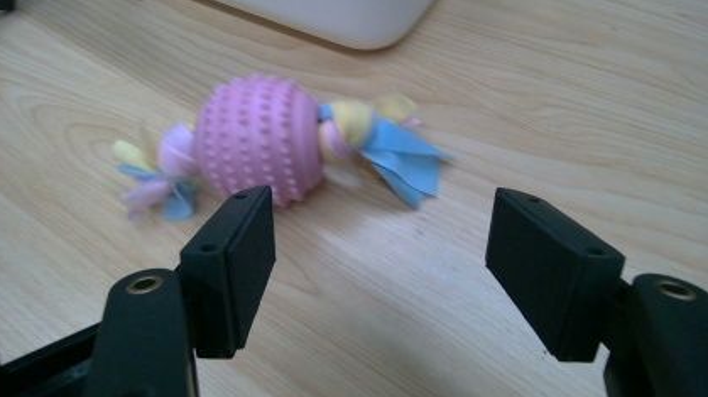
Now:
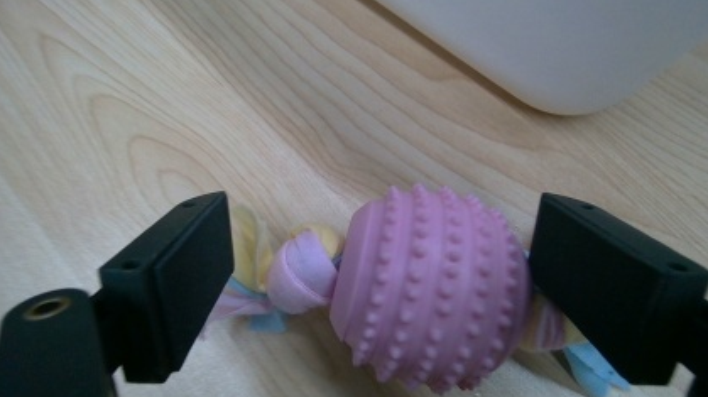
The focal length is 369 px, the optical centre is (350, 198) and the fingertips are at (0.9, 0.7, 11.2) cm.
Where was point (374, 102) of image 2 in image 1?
[245, 70]
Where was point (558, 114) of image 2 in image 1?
[372, 48]
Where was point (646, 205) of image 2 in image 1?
[445, 92]
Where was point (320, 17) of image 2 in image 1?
[201, 29]
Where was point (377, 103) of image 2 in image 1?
[247, 71]
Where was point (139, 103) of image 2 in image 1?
[70, 105]
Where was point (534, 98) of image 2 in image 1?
[350, 40]
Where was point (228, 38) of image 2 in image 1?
[134, 53]
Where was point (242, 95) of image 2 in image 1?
[148, 85]
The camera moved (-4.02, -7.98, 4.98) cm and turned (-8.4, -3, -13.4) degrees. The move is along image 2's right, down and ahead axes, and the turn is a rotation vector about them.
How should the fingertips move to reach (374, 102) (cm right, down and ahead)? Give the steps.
Match in image 1: (245, 70)
Lens distortion: small
Without the rotation = (245, 70) rotated by (8.4, 3, 13.4) degrees = (300, -12)
Shift in y = -12 − 102 = -114 px
Pixels from centre = -12 − 198 = -210 px
Depth = (focal length × move down − pixels from centre × move ahead) / shift = (369 × (-7.98) − (-210) × 4.98) / (-114) = (-2944.62 − (-1045.8)) / (-114) = -1898.82 / (-114) = 16.7 cm
Right of the camera = (x − centre x) × depth / focal length = (374 − 350) × 16.7 / 369 = 1.1 cm
Down from the camera = (y − centre y) × depth / focal length = (102 − 198) × 16.7 / 369 = -4.3 cm
Offset = (right, down, depth) − fingertips = (1.1, -4.3, 16.7) − (0.9, 0.7, 11.2) = (0.2, -5.0, 5.5) cm
Between the fingers? no
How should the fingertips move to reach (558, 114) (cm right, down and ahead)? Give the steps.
Match in image 1: (372, 48)
Lens distortion: small
Without the rotation = (372, 48) rotated by (8.4, 3, 13.4) degrees = (437, -8)
Shift in y = -8 − 114 = -122 px
Pixels from centre = -8 − 198 = -206 px
Depth = (focal length × move down − pixels from centre × move ahead) / shift = (369 × (-7.98) − (-206) × 4.98) / (-122) = (-2944.62 − (-1025.88)) / (-122) = -1918.74 / (-122) = 15.7 cm
Right of the camera = (x − centre x) × depth / focal length = (558 − 350) × 15.7 / 369 = 8.8 cm
Down from the camera = (y − centre y) × depth / focal length = (114 − 198) × 15.7 / 369 = -3.6 cm
Offset = (right, down, depth) − fingertips = (8.8, -3.6, 15.7) − (0.9, 0.7, 11.2) = (7.9, -4.3, 4.5) cm
Between the fingers? no
